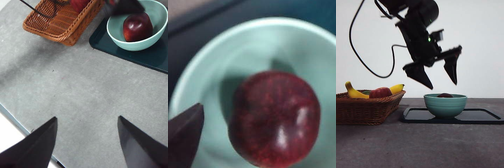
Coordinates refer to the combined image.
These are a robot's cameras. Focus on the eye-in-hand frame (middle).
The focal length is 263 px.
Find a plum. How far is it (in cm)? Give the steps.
Pixel: (274, 119)
Endpoints: (232, 113), (319, 127)
Size in pixels = sqrt((319 - 232)**2 + (127 - 113)**2) = 88 px
Real size ~ 5.4 cm
Depth = focal length * real size / size in pixels = 263 * 5.4 / 88 = 16.1 cm
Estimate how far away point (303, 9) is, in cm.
23.8
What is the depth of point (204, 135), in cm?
19.1
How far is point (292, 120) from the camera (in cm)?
14.9
